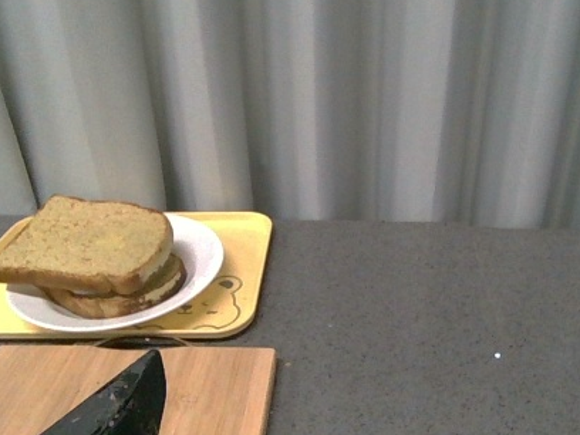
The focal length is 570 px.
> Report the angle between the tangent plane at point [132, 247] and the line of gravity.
82°
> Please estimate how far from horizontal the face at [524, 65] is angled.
89°
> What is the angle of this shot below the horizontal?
27°
